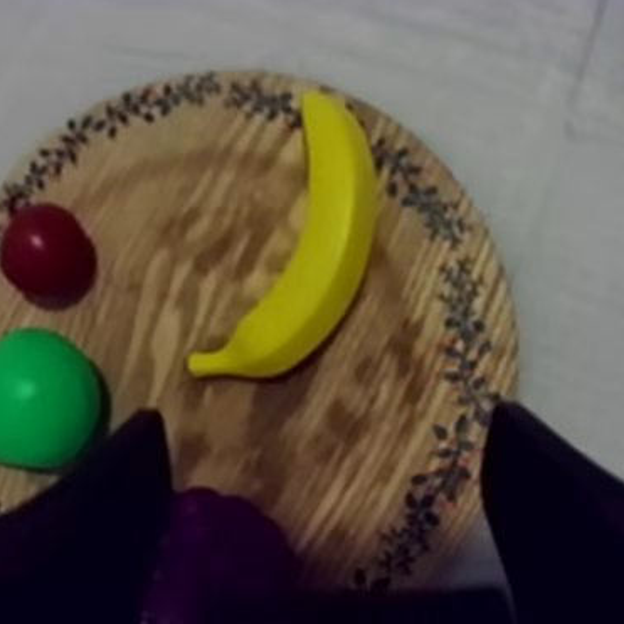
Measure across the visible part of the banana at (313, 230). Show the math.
True span ≈ 14.0 cm
Edge pixels: (251, 377), (359, 125)
Span in the image = √((359 - 251)² + (377 - 125)²) = 274 px
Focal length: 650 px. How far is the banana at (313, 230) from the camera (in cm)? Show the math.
Depth = focal length × true span / span in the image = 650 × 14.0 / 274 = 33.2 cm
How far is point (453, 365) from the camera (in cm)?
31.7
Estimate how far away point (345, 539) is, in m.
0.302
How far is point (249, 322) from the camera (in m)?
0.315
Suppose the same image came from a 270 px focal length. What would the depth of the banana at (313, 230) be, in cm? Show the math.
Depth = focal length × true span / span in the image = 270 × 14.0 / 274 = 13.8 cm
